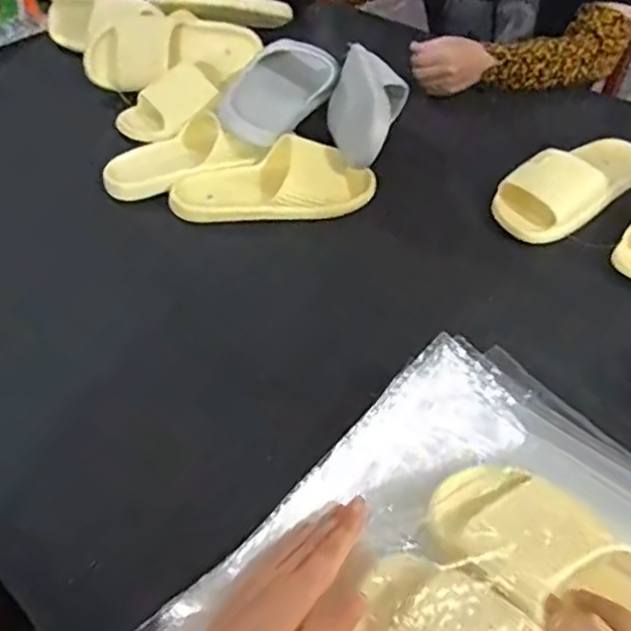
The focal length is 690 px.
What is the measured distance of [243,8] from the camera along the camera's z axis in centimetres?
121.5

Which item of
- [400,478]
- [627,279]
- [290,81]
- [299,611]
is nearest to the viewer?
[299,611]

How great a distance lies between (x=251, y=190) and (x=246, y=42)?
40.8 cm

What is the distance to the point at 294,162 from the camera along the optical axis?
0.81 meters

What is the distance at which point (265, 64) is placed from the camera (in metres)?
0.94

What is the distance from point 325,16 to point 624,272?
87.8 centimetres

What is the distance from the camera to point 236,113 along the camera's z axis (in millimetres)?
877

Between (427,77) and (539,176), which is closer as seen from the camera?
(539,176)

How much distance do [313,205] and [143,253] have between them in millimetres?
235

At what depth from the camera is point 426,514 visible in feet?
1.63

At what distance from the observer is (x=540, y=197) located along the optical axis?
0.80 meters

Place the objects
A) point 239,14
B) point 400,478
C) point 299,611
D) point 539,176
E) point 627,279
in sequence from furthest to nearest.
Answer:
point 239,14 → point 539,176 → point 627,279 → point 400,478 → point 299,611

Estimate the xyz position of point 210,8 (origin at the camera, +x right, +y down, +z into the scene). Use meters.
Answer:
(-0.181, -0.529, 1.168)

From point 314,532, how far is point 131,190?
532mm

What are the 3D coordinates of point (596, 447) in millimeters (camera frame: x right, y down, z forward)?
(224, 105, 549)

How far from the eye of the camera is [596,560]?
438 mm

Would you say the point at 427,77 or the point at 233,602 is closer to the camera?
the point at 233,602

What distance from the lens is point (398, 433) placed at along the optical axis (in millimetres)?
557

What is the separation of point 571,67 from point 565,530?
842 millimetres

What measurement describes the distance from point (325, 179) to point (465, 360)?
0.33 metres

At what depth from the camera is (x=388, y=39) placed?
140.9 centimetres

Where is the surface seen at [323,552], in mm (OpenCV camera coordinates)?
(5, 159, 470)

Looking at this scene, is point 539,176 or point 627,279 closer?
point 627,279
